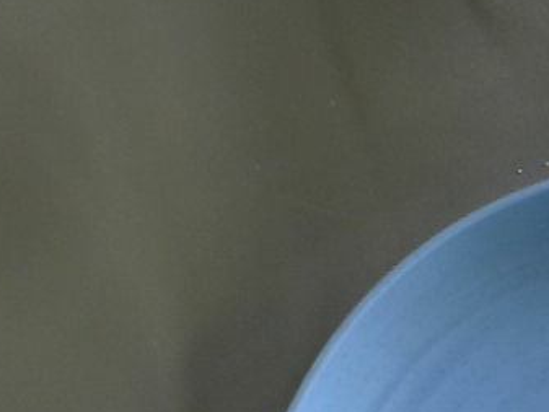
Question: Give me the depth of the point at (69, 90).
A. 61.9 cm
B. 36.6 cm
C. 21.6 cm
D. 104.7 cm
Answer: C

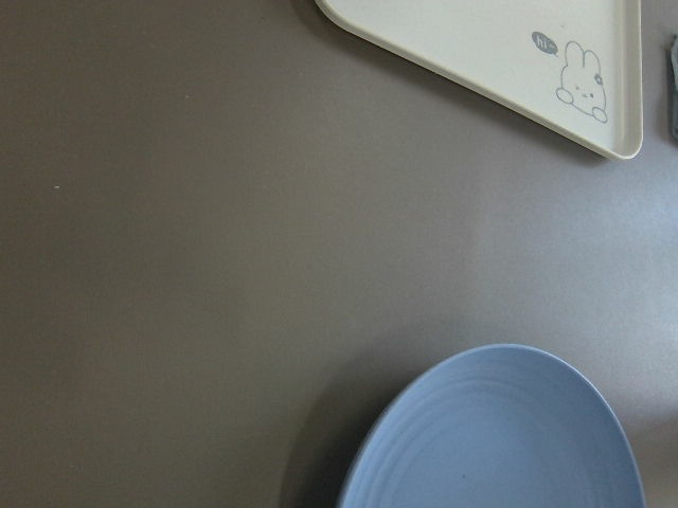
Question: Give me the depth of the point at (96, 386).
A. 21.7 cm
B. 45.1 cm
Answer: A

